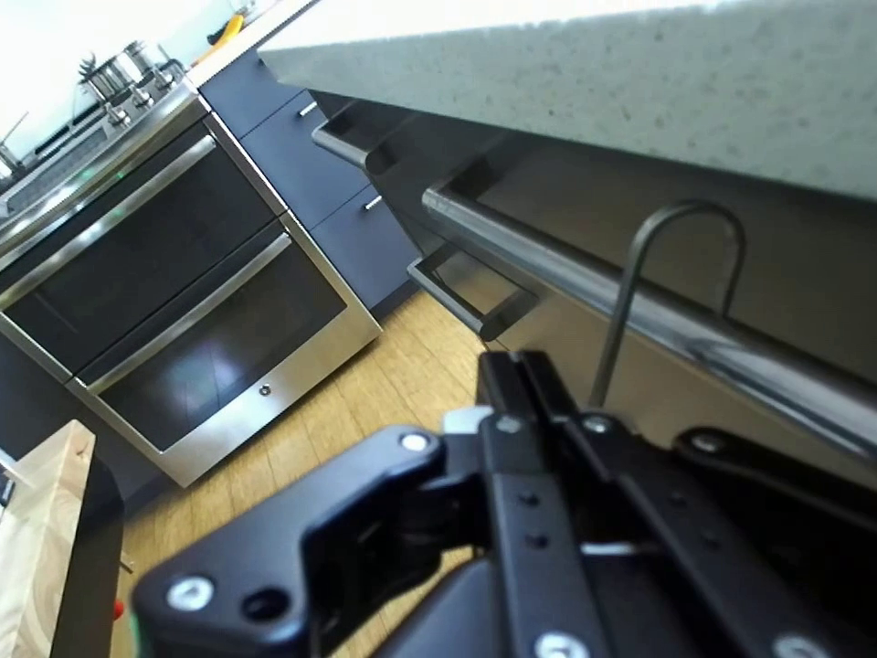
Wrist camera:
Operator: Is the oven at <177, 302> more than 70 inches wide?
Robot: no
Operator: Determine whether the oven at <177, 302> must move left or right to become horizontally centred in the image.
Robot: right
